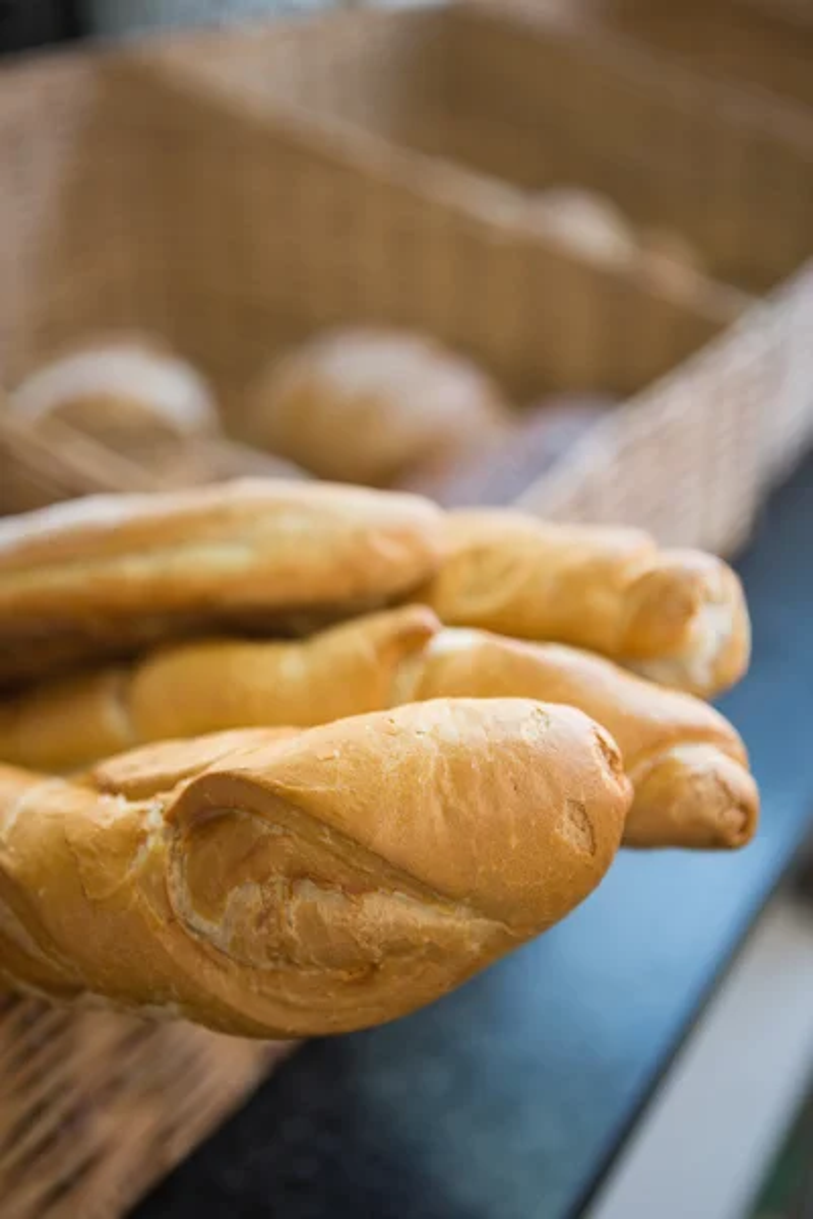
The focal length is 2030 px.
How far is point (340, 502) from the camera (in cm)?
67.4
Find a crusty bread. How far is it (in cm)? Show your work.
Position in the image: (633, 714)
Opposite edges: (438, 636), (755, 807)
Size in pixels = √((755 - 438)² + (807 - 636)²) = 360 px
Actual size ≈ 10.9 cm
Depth = focal length · actual size / size in pixels = 2030 · 10.9 / 360 = 61.5 cm
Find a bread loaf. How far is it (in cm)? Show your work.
Position in the image: (594, 596)
Opposite edges: (448, 555), (748, 636)
Size in pixels = √((748 - 448)² + (636 - 555)²) = 311 px
Actual size ≈ 10.1 cm
Depth = focal length · actual size / size in pixels = 2030 · 10.1 / 311 = 65.9 cm
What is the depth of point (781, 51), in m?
1.558
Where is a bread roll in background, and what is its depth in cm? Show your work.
Position in the image: (372, 405)
Opposite edges: (248, 409), (503, 401)
Size in pixels = √((503 - 248)² + (409 - 401)²) = 255 px
Actual size ≈ 14.8 cm
Depth = focal length · actual size / size in pixels = 2030 · 14.8 / 255 = 117.8 cm
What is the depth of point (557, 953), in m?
0.816
